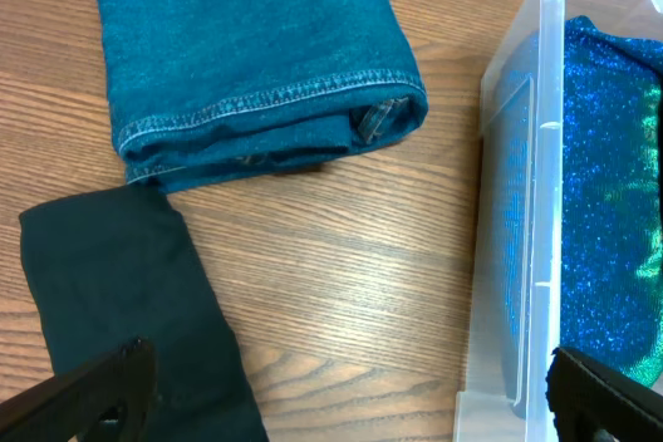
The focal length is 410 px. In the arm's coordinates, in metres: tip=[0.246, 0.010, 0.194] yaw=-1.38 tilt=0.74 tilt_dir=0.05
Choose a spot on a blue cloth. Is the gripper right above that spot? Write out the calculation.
Blue cloth: pixel (264, 79)
Where the gripper would land: (313, 340)
Offset right in the picture ≈ -0.039 m
Offset up in the picture ≈ 0.161 m
Picture right, in the arm's axes = (cos(yaw), sin(yaw)) = (cos(-1.38), sin(-1.38)) = (0.190, -0.982)
Picture up, in the arm's axes = (-sin(yaw), cos(yaw)) = (0.982, 0.190)
Move = offset right * picture right + offset up * picture up = -0.039 * (0.190, -0.982) + 0.161 * (0.982, 0.190) = (0.151, 0.069) m
Goal = tip + move = (0.246, 0.010) + (0.151, 0.069) = (0.397, 0.079) m
Length of the move = sqrt(0.151^2 + 0.069^2) = 0.166 m
Lined up (within 0.02 m)? 0.166 >= 0.02, so no
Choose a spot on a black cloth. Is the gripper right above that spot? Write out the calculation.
Black cloth: pixel (118, 284)
Where the gripper would land: (313, 340)
Offset right in the picture ≈ -0.123 m
Offset up in the picture ≈ 0.034 m
Picture right, in the arm's axes = (cos(yaw), sin(yaw)) = (cos(-1.38), sin(-1.38)) = (0.190, -0.982)
Picture up, in the arm's axes = (-sin(yaw), cos(yaw)) = (0.982, 0.190)
Move = offset right * picture right + offset up * picture up = -0.123 * (0.190, -0.982) + 0.034 * (0.982, 0.190) = (0.010, 0.127) m
Goal = tip + move = (0.246, 0.010) + (0.010, 0.127) = (0.256, 0.137) m
Length of the move = sqrt(0.010^2 + 0.127^2) = 0.127 m
Lined up (within 0.02 m)? 0.127 >= 0.02, so no
